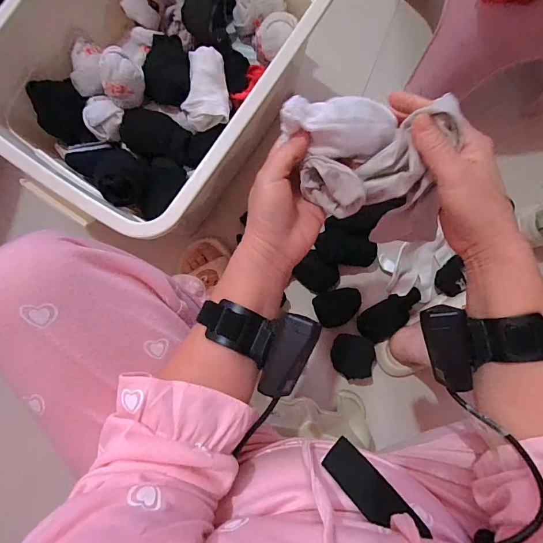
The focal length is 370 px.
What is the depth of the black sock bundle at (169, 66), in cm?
54.6
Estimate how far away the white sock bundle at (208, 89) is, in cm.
55.1
